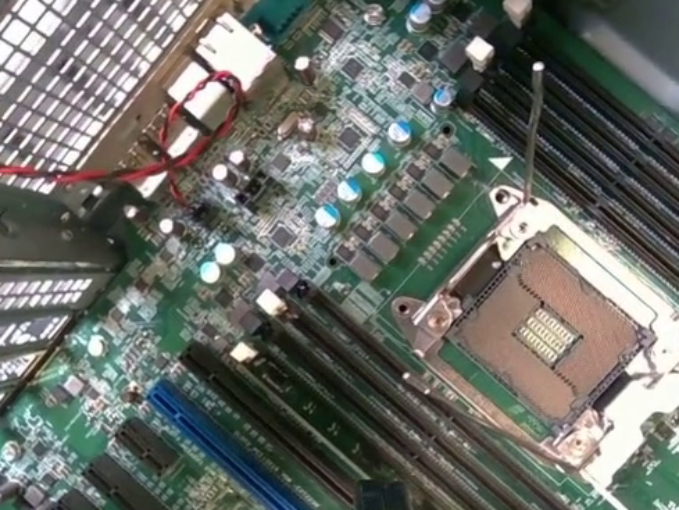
What's the z-distance of the motherboard at [351, 159] from the camera? Answer in millimetres.
215 mm
So is the spot at pixel [639, 413] further from the camera than 100 mm, would you say? (yes/no)
yes
How far does the spot at pixel [663, 84] lie from the point of view of this shot? Answer in millimetres.
201 mm
What's the distance from my viewpoint to the spot at pixel [295, 174]? Answer in millimetres.
217 mm
How far is the spot at pixel [354, 95] away from the spot at pixel [639, 413]? Answer in millimetres.
159 mm
The spot at pixel [354, 95] is how far from the camera? Answer in millimetres.
216 mm
Find the depth of the spot at pixel [164, 129]. Answer in millimetres.
204 mm
